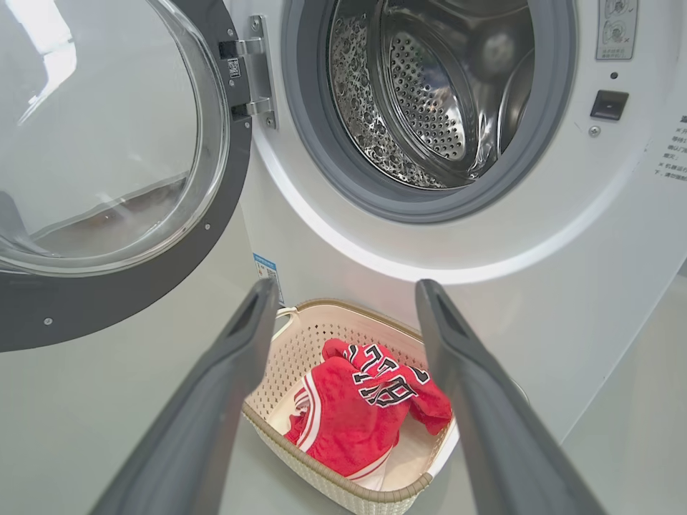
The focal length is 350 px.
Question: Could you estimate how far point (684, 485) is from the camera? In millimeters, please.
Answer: approximately 458 mm

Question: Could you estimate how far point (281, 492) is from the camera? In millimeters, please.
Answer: approximately 453 mm

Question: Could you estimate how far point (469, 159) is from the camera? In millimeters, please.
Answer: approximately 699 mm

